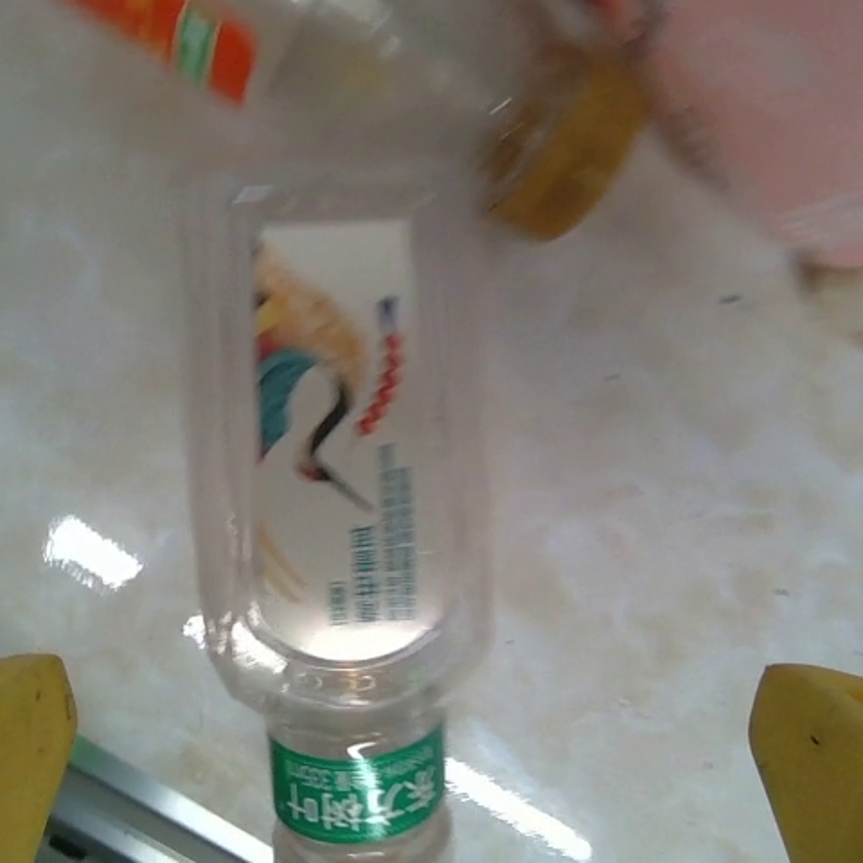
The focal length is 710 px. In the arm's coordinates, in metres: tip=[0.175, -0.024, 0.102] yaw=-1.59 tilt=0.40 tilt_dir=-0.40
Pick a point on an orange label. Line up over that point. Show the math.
Orange label: pixel (186, 40)
Spot straight below the gripper: (383, 613)
Gap right in the picture ≈ -0.035 m
Gap up in the picture ≈ 0.104 m
Picture right, in the arm's axes = (cos(yaw), sin(yaw)) = (cos(-1.59), sin(-1.59)) = (-0.019, -1.000)
Picture up, in the arm's axes = (-sin(yaw), cos(yaw)) = (1.000, -0.019)
Move = gap right × picture right + gap up × picture up = -0.035 × (-0.019, -1.000) + 0.104 × (1.000, -0.019) = (0.105, 0.033) m
Goal = tip + move = (0.175, -0.024) + (0.105, 0.033) = (0.280, 0.009) m
Length of the move = √(0.105² + 0.033²) = 0.110 m
Already lined up (within 0.02 m)? 0.110 ≥ 0.02, so no
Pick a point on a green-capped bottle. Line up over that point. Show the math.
Green-capped bottle: pixel (337, 522)
Spot straight below the gripper: (383, 613)
Gap right in the picture ≈ -0.008 m
Gap up in the picture ≈ 0.017 m
Picture right, in the arm's axes = (cos(yaw), sin(yaw)) = (cos(-1.59), sin(-1.59)) = (-0.019, -1.000)
Picture up, in the arm's axes = (-sin(yaw), cos(yaw)) = (1.000, -0.019)
Move = gap right × picture right + gap up × picture up = -0.008 × (-0.019, -1.000) + 0.017 × (1.000, -0.019) = (0.017, 0.008) m
Goal = tip + move = (0.175, -0.024) + (0.017, 0.008) = (0.192, -0.016) m
Length of the move = √(0.017² + 0.008²) = 0.019 m
Already lined up (within 0.02 m)? 0.019 < 0.02, so yes
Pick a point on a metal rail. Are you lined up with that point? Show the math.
Metal rail: pixel (112, 790)
Spot straight below the gripper: (383, 613)
Gap right in the picture ≈ -0.064 m
Gap up in the picture ≈ -0.065 m
Picture right, in the arm's axes = (cos(yaw), sin(yaw)) = (cos(-1.59), sin(-1.59)) = (-0.019, -1.000)
Picture up, in the arm's axes = (-sin(yaw), cos(yaw)) = (1.000, -0.019)
Move = gap right × picture right + gap up × picture up = -0.064 × (-0.019, -1.000) + (-0.065) × (1.000, -0.019) = (-0.064, 0.065) m
Goal = tip + move = (0.175, -0.024) + (-0.064, 0.065) = (0.111, 0.041) m
Length of the move = √((-0.064)² + 0.065²) = 0.091 m
Lined up (within 0.02 m)? 0.091 ≥ 0.02, so no
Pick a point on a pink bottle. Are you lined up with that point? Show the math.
Pink bottle: pixel (833, 106)
Spot straight below the gripper: (383, 613)
Gap right in the picture ≈ 0.084 m
Gap up in the picture ≈ 0.094 m
Picture right, in the arm's axes = (cos(yaw), sin(yaw)) = (cos(-1.59), sin(-1.59)) = (-0.019, -1.000)
Picture up, in the arm's axes = (-sin(yaw), cos(yaw)) = (1.000, -0.019)
Move = gap right × picture right + gap up × picture up = 0.084 × (-0.019, -1.000) + 0.094 × (1.000, -0.019) = (0.092, -0.086) m
Goal = tip + move = (0.175, -0.024) + (0.092, -0.086) = (0.267, -0.110) m
Length of the move = √(0.092² + (-0.086)²) = 0.126 m
Lined up (within 0.02 m)? 0.126 ≥ 0.02, so no
